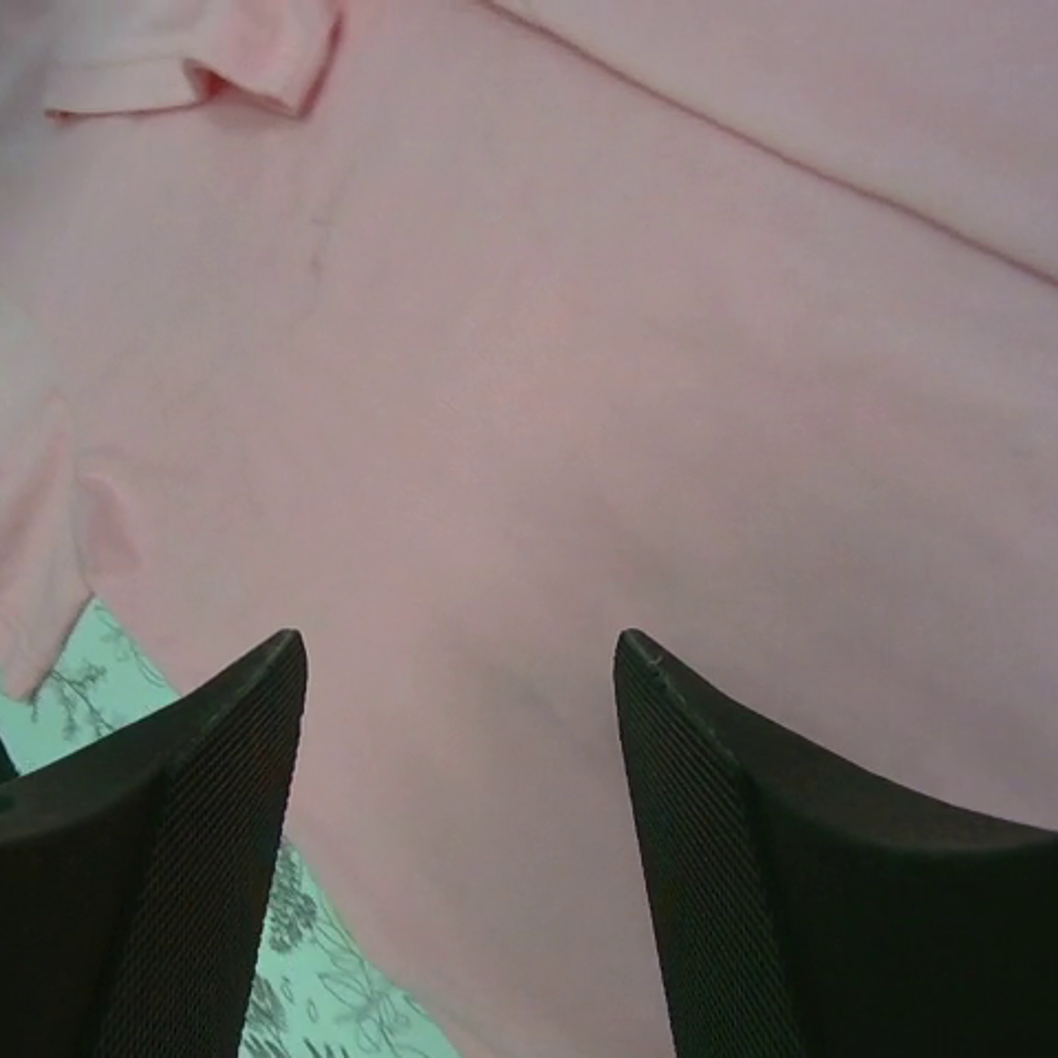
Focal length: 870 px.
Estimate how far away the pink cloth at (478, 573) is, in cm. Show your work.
Actual size ≈ 22.0 cm
Edges: (318, 870), (718, 129)
Apparent size = √((718 − 318)² + (870 − 129)²) = 842 px
Distance = focal length × actual size ÷ apparent size = 870 × 22.0 ÷ 842 = 22.7 cm
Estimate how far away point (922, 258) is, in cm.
17.4
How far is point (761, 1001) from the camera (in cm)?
7.5
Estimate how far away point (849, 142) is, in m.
0.18
